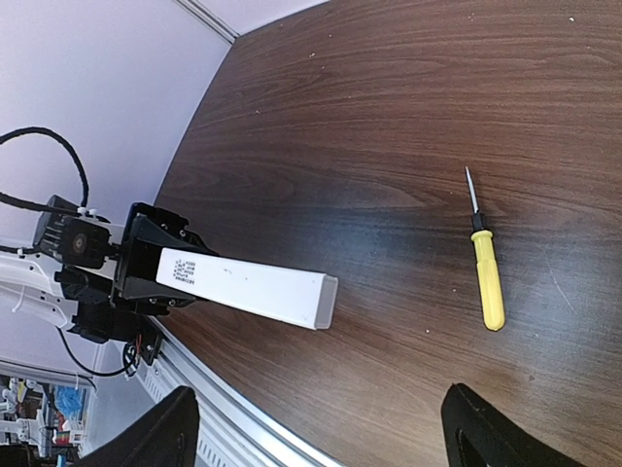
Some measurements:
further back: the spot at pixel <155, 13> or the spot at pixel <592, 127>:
the spot at pixel <155, 13>
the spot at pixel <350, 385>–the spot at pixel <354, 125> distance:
302 mm
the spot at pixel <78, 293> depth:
327 mm
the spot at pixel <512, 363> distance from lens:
216 mm
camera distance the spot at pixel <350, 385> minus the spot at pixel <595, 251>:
92 mm
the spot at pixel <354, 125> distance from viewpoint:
402 mm
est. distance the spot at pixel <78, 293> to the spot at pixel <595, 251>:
536 mm
